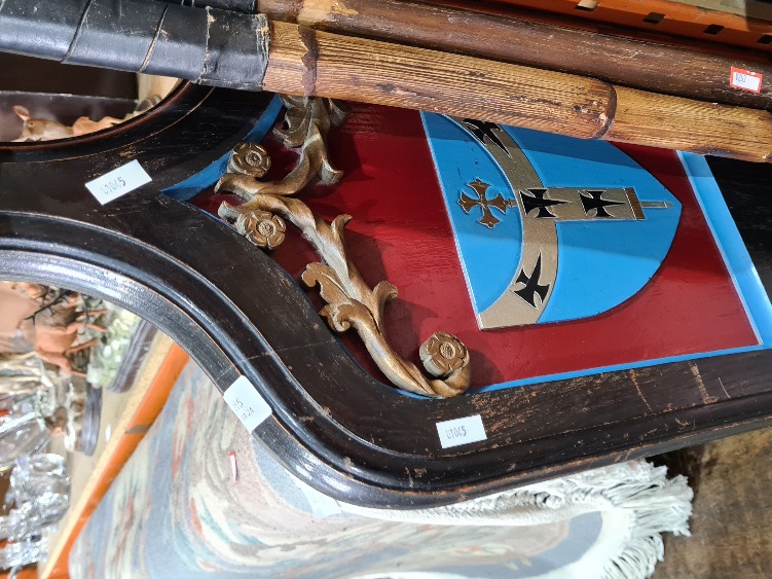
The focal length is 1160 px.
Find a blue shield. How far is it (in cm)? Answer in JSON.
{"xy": [548, 220], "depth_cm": 76.9}
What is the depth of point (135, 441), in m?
0.996
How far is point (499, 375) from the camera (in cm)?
70.0
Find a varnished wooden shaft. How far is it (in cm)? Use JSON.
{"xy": [596, 55], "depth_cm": 72.7}
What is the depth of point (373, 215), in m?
0.727
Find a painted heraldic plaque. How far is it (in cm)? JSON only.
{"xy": [538, 245], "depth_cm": 75.1}
